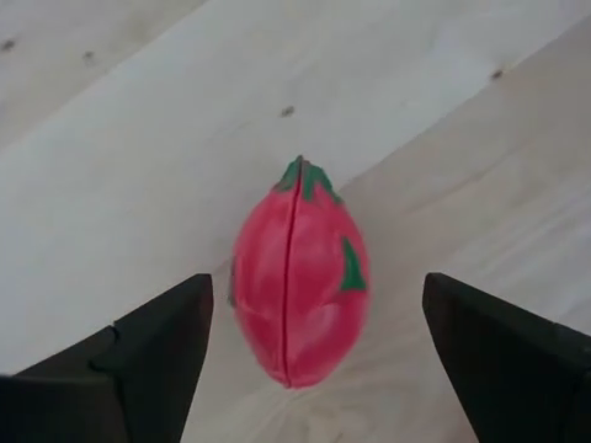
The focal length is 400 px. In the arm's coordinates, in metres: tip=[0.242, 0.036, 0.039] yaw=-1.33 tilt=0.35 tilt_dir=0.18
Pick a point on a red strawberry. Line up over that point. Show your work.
Red strawberry: at (299, 293)
Spot straight below the gripper: (320, 290)
Offset right in the image ≈ -0.006 m
Offset up in the image ≈ -0.001 m
Image right, in the arm's axes = (cos(yaw), sin(yaw)) = (cos(-1.33), sin(-1.33)) = (0.238, -0.971)
Image up, in the arm's axes = (-sin(yaw), cos(yaw)) = (0.971, 0.238)
Move = offset right × image right + offset up × image up = -0.006 × (0.238, -0.971) + (-0.001) × (0.971, 0.238) = (-0.002, 0.006) m
Target = tip + move = (0.242, 0.036) + (-0.002, 0.006) = (0.240, 0.042) m
Length of the move = √((-0.002)² + 0.006²) = 0.006 m
Lined up before the move (within 0.02 m)? 0.006 < 0.02, so yes
